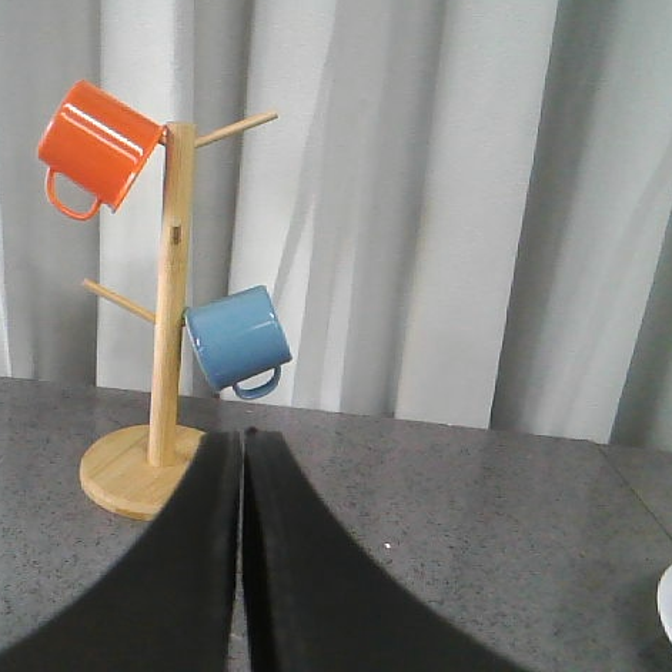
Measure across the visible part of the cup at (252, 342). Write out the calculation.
Actual size ≈ 6.8 cm
Edge pixels: (198, 362), (283, 331)
Apparent size = √((283 − 198)² + (362 − 331)²) = 90 px
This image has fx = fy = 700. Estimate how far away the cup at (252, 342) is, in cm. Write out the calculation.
Depth = focal length × actual size / apparent size = 700 × 6.8 / 90 = 52.9 cm
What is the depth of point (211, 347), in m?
0.526
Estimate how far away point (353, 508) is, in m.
0.574
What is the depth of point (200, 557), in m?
0.080
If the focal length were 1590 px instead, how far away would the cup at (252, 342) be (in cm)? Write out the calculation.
Depth = focal length × actual size / apparent size = 1590 × 6.8 / 90 = 120.1 cm
